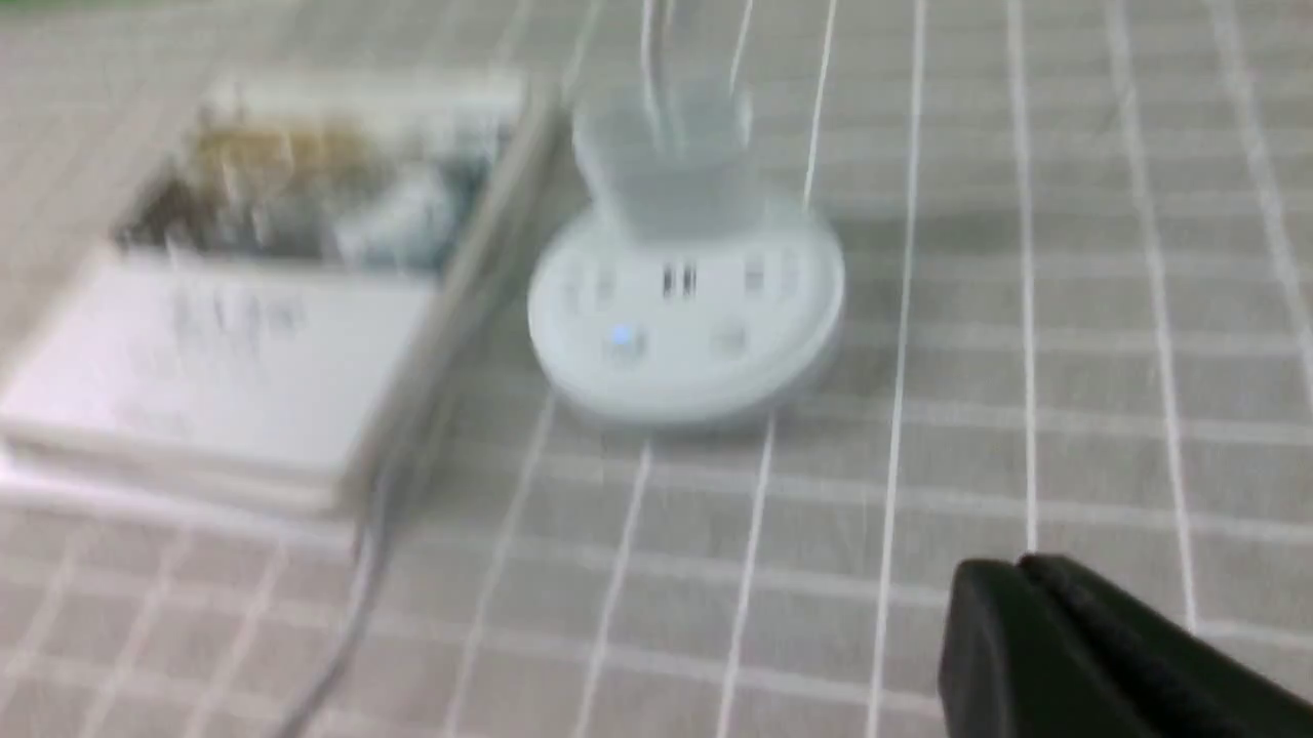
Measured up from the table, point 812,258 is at 3.0 cm.
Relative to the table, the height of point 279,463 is 3.7 cm.
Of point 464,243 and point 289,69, point 289,69 is lower.
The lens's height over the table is 31.9 cm.
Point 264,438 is 3.6 cm above the table.
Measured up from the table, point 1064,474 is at 0.0 cm.
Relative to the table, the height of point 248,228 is 3.4 cm.
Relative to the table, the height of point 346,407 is 3.6 cm.
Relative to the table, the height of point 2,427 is 3.2 cm.
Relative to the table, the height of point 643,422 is 1.9 cm.
